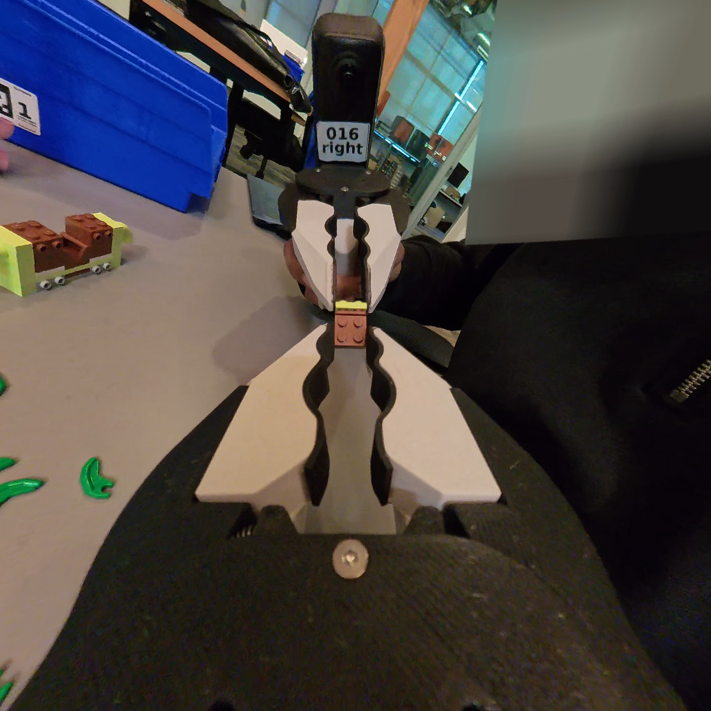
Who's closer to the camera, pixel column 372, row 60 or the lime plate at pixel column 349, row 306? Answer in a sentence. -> Depth-wise, of pixel column 372, row 60 and the lime plate at pixel column 349, row 306, the nearer is the lime plate at pixel column 349, row 306.
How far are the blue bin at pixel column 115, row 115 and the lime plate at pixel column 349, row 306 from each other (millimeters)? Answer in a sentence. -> The Euclidean distance from the blue bin at pixel column 115, row 115 to the lime plate at pixel column 349, row 306 measures 278 mm.
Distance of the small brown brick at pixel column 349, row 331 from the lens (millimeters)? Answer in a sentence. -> The camera is separated from the small brown brick at pixel column 349, row 331 by 151 mm.
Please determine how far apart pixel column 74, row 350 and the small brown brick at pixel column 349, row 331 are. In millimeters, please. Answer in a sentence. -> The real-world distance between pixel column 74, row 350 and the small brown brick at pixel column 349, row 331 is approximately 147 mm.
